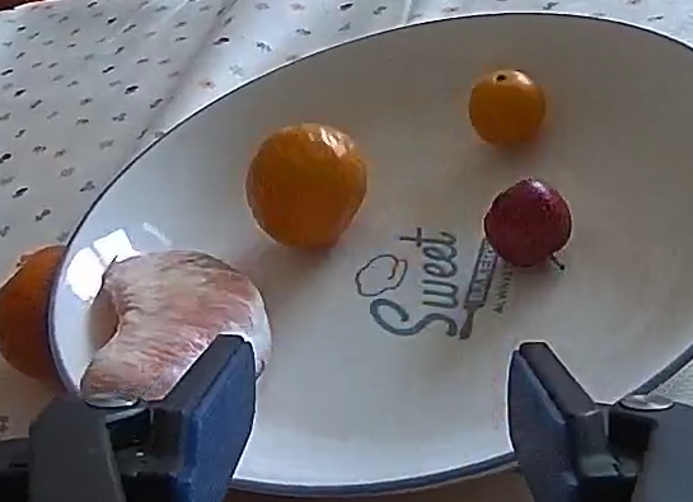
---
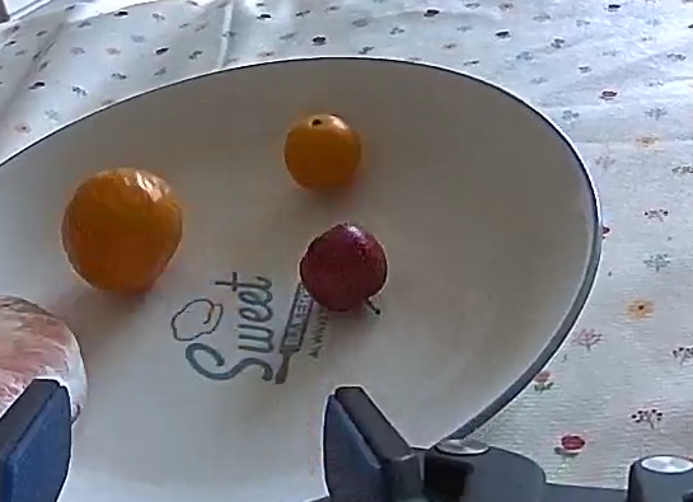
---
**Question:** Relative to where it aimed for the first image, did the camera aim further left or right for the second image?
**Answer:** Right.

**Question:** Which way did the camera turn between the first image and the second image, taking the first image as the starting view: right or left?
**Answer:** Right.

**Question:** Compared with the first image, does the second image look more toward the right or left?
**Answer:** Right.

